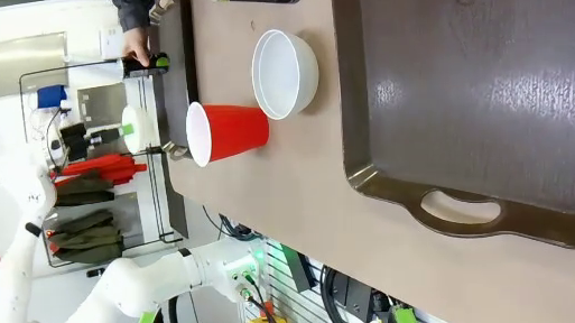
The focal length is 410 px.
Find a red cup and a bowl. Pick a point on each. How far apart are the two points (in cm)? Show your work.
Red cup: pixel (222, 132), depth: about 57.0 cm
Bowl: pixel (286, 74), depth: about 53.8 cm
Gap in the image plane: about 11.8 cm
Depth gap = 57.0 - 53.8 = 3.2 cm
Straight-line distance = sqrt(gap in the image plane^2 + depth gap^2) = sqrt(11.8^2 + 3.2^2) = 12.2 cm
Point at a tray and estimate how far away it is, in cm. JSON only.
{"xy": [473, 31], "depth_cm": 28.8}
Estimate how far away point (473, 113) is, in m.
0.311
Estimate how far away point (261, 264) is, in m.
1.063
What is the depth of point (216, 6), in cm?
69.1
